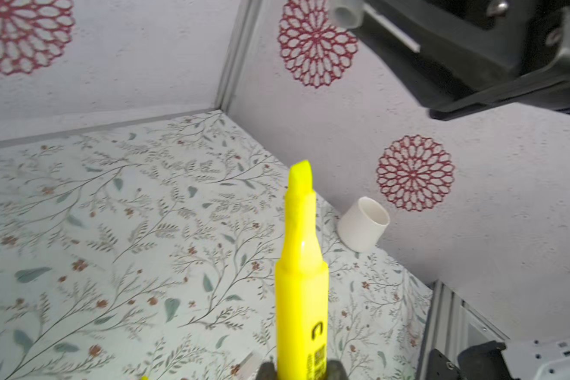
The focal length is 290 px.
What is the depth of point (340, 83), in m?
0.68
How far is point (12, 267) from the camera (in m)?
0.34
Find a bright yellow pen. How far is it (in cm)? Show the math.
Location: (301, 315)
Endpoints: (275, 317), (328, 317)
Size in pixels = 328 - 275 = 53 px
Real size ~ 1.4 cm
Distance from the camera = focal length * real size / size in pixels = 290 * 1.4 / 53 = 7.7 cm
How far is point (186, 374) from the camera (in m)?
0.35
